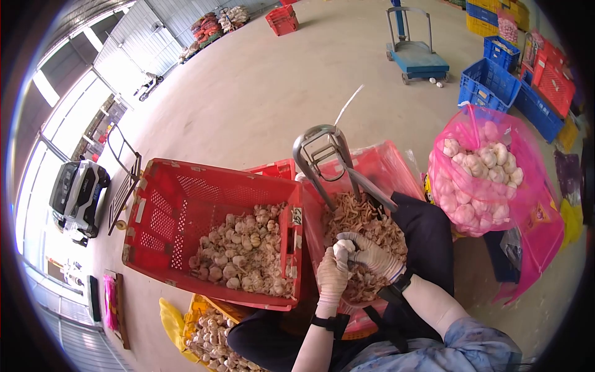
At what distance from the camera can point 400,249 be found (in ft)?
2.31

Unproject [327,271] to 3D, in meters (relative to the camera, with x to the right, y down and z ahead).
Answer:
(0.050, 0.204, 0.405)

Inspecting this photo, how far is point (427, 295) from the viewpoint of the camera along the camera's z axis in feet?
1.05

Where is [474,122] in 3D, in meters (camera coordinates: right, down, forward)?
(0.431, -0.153, 0.324)

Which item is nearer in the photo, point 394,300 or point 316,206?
point 394,300

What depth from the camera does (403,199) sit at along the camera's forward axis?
67.7 cm

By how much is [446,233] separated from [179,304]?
1834 millimetres

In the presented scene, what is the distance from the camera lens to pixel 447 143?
380mm

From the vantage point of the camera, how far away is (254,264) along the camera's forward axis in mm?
701

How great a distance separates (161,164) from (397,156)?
0.94 metres

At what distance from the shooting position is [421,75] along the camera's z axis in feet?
4.02

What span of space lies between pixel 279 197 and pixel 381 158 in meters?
0.45

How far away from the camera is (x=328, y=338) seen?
327 mm

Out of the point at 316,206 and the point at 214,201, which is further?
the point at 214,201

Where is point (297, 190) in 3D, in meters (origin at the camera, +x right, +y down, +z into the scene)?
(-0.027, 0.028, 0.693)

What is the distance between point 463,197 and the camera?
333 millimetres

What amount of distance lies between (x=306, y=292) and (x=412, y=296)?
2.102 feet

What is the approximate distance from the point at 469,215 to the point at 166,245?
1139 mm

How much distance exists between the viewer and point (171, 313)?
96.5 centimetres

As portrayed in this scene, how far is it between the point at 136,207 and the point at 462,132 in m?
1.09

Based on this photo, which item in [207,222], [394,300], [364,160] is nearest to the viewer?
[394,300]

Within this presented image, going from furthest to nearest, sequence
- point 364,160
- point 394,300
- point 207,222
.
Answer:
1. point 207,222
2. point 364,160
3. point 394,300
